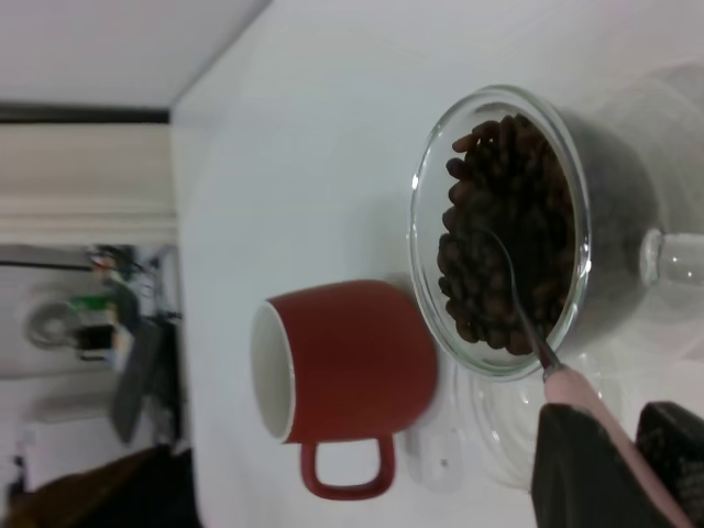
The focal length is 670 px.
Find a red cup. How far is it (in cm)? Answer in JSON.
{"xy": [345, 362], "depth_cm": 34.6}
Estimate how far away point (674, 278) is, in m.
0.217
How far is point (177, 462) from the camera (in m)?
2.316
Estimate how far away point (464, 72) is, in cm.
33.9
